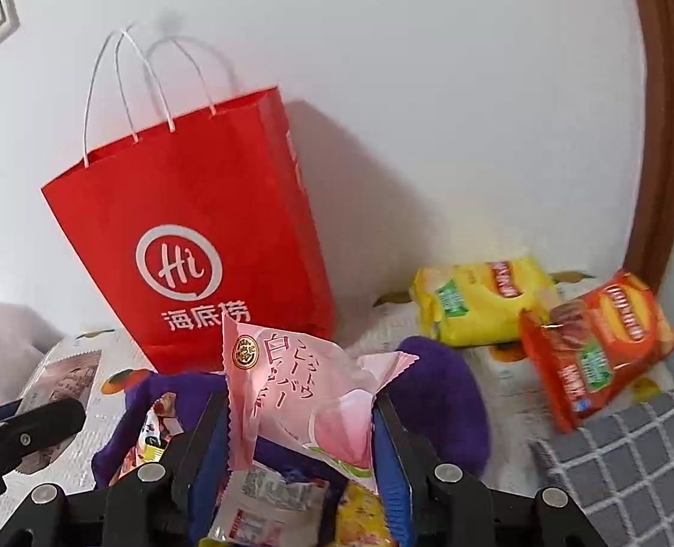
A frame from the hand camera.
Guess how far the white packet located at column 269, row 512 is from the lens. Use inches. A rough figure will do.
8 in
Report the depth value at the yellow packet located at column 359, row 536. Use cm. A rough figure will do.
19 cm
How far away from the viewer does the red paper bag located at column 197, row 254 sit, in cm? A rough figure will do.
31 cm
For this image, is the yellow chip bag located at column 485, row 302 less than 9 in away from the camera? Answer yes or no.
no
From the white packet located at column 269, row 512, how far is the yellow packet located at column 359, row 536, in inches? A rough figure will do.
3 in
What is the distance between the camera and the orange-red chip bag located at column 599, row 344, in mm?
277 mm
